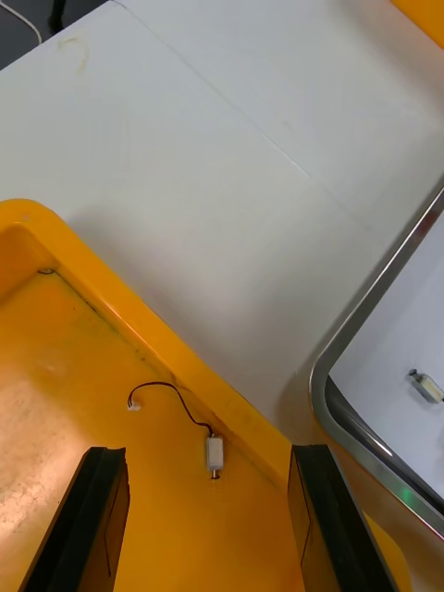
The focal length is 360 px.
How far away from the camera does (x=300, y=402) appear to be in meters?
0.268

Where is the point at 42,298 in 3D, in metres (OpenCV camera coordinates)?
(-0.118, 0.008, 0.250)

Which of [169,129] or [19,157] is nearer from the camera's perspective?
[19,157]

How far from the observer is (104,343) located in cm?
25.1

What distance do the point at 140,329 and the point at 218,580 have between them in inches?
6.95

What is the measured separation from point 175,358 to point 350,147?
0.256 m

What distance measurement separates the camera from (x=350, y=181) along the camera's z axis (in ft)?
1.043

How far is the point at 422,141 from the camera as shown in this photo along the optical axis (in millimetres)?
343

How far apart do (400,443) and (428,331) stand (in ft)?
0.304

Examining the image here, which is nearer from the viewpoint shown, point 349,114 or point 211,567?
point 211,567

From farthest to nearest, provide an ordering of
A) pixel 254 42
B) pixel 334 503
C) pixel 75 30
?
pixel 254 42, pixel 75 30, pixel 334 503

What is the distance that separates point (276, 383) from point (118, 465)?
0.629ft

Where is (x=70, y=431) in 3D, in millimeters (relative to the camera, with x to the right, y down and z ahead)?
(-93, 94, 236)

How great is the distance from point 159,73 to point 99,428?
0.943ft

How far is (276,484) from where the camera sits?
0.249 m

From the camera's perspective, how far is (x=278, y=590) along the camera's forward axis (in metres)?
0.236

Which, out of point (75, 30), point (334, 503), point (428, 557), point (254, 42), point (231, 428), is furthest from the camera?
point (254, 42)

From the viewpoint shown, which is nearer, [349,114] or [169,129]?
[169,129]

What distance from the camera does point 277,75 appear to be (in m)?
0.330

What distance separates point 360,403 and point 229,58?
31.4 centimetres

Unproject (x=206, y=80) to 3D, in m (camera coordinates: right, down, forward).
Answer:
(-0.006, -0.182, 0.316)

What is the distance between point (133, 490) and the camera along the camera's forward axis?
0.769ft

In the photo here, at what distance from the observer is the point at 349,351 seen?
278 mm
